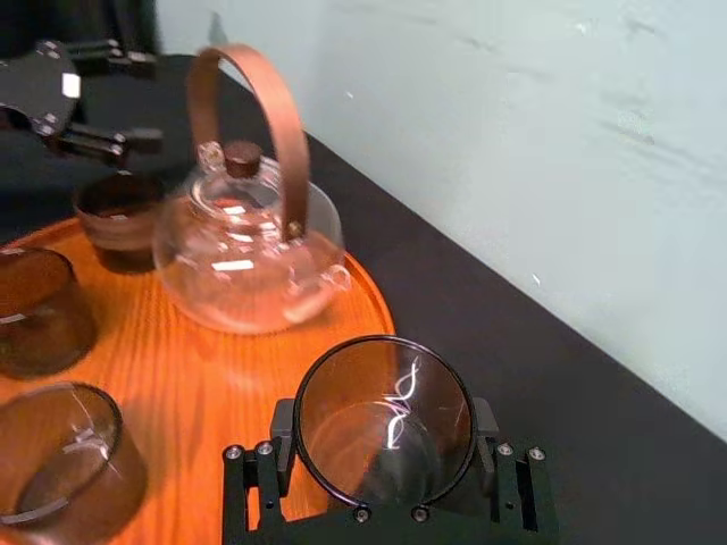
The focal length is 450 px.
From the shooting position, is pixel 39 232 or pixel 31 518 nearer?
pixel 31 518

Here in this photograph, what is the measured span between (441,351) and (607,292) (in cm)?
14.1

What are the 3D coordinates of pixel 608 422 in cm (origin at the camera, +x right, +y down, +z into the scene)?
(17.4, 10.3, 31.9)

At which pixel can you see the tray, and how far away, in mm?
(233, 366), 318 mm

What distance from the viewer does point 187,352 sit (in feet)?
1.059

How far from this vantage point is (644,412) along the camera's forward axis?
328mm

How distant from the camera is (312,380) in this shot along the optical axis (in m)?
0.180

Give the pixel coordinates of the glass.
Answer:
(387, 421)

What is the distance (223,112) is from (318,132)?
0.484 feet

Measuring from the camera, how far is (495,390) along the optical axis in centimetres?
33.0

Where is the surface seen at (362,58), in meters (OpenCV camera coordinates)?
(-0.003, -0.236, 0.474)

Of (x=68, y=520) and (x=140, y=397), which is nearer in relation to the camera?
(x=68, y=520)

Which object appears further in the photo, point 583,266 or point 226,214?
point 583,266

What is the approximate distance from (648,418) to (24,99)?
1.621 feet

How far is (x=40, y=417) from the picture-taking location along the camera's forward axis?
23.2 centimetres

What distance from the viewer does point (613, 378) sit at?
1.144ft

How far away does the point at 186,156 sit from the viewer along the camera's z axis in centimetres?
52.9

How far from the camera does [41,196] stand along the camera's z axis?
441 mm

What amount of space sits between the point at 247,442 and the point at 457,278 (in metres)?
0.235
